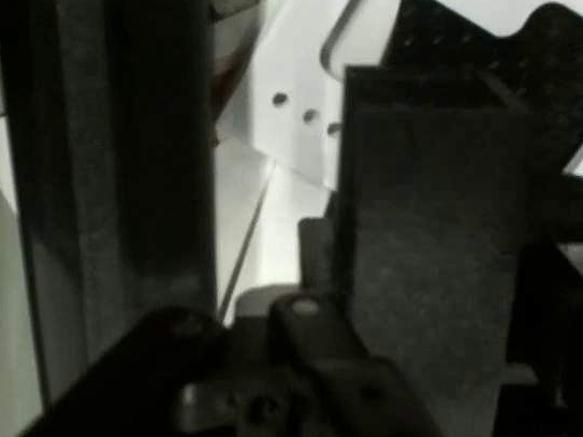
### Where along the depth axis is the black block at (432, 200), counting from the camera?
Around 0.139 m

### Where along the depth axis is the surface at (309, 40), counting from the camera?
Around 0.168 m

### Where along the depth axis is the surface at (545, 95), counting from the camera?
Around 0.176 m

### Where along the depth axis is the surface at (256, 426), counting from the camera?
Around 0.121 m

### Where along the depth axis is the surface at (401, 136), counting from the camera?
Around 0.136 m

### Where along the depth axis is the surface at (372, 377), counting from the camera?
Around 0.101 m

